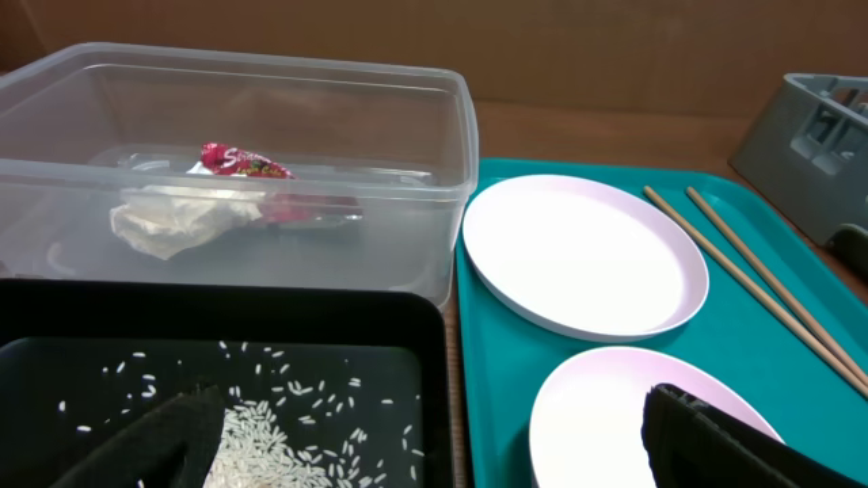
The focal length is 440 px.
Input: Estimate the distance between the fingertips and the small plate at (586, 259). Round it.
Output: 28 cm.
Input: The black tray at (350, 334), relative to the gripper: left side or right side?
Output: Left.
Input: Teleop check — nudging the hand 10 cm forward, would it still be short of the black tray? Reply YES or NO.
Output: YES.
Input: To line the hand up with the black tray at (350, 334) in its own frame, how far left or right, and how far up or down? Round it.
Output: Left 5 cm; down 10 cm.
